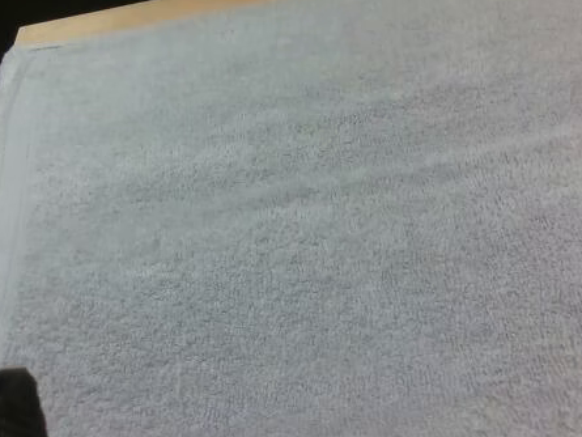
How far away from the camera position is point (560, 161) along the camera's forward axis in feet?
1.29

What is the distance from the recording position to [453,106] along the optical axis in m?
0.44

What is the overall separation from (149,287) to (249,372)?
0.08 metres

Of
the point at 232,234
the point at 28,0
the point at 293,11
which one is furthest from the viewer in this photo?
the point at 28,0

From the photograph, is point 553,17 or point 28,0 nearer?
point 553,17

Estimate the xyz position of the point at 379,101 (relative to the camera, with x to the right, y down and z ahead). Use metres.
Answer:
(0.051, -0.067, 0.455)

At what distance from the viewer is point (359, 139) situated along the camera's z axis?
43.7cm

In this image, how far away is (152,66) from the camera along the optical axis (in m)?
0.55

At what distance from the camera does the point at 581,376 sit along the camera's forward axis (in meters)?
0.31

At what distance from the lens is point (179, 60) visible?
54.0 centimetres

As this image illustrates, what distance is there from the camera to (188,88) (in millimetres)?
513

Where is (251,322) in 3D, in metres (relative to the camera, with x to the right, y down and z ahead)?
(-0.018, 0.048, 0.368)

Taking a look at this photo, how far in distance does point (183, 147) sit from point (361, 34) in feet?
0.45

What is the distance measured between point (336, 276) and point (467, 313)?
64 millimetres

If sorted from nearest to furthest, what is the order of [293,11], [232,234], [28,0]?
[232,234] → [293,11] → [28,0]

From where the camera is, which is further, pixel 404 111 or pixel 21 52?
pixel 21 52

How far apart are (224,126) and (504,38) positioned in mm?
172

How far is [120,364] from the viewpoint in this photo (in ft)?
1.21

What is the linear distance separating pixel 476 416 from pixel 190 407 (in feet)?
0.40

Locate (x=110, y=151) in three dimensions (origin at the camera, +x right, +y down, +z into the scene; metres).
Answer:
(-0.110, -0.041, 0.488)

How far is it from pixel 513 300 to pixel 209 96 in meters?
0.24

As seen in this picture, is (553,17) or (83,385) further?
(553,17)

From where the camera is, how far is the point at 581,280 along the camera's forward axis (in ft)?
1.13
